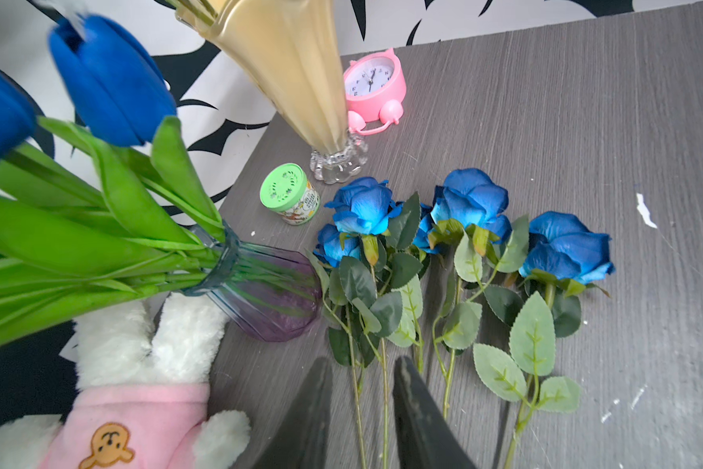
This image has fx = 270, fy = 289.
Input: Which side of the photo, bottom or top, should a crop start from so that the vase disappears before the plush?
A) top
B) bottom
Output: A) top
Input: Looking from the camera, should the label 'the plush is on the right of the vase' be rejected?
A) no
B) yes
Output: B) yes
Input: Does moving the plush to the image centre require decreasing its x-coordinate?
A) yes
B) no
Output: B) no
